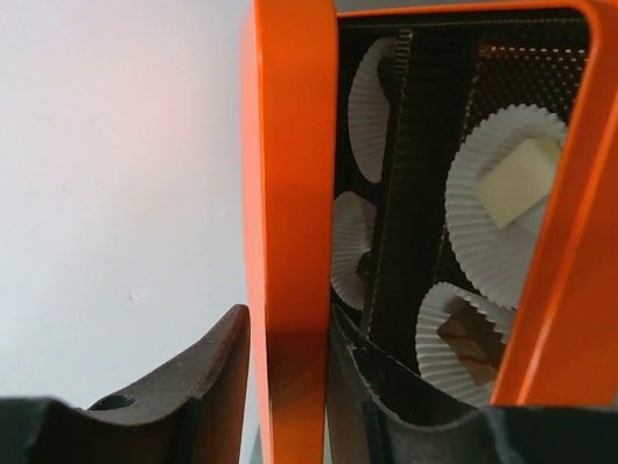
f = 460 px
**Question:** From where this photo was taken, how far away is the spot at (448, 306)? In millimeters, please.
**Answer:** 231 mm or so.

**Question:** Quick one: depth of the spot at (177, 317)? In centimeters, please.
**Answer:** Close to 56.6 cm.

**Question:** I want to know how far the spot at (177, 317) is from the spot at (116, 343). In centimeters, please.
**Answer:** 8.0 cm

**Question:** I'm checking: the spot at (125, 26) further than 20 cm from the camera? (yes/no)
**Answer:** yes

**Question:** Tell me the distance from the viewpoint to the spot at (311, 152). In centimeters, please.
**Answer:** Maybe 9.7 cm.

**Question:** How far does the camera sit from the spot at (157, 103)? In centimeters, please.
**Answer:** It's roughly 44.9 cm from the lens.

